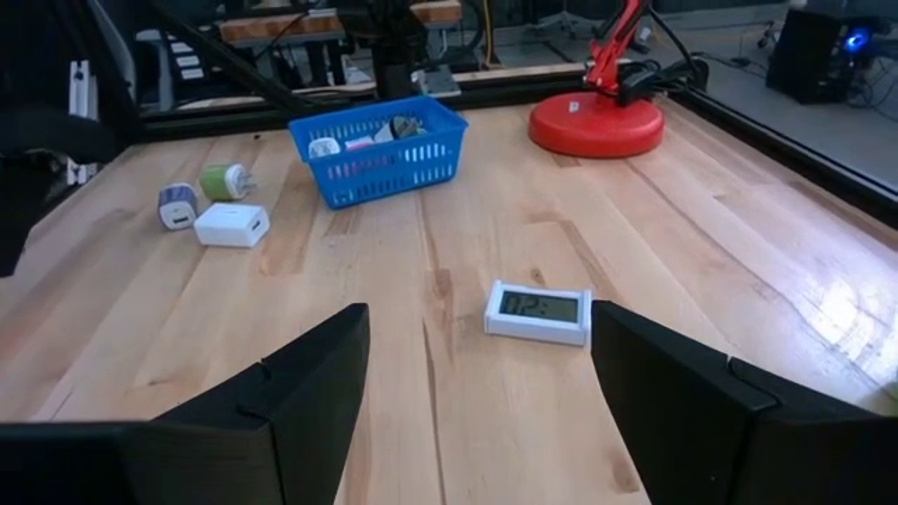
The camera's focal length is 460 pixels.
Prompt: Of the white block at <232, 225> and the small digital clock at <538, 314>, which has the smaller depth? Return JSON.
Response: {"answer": "small digital clock"}

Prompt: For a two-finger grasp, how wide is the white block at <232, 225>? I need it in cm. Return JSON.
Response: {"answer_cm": 3.7}

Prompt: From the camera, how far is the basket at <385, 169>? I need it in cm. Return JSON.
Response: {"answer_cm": 41.1}

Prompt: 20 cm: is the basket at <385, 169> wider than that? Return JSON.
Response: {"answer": false}

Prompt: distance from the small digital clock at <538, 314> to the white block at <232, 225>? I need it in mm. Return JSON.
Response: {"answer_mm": 255}

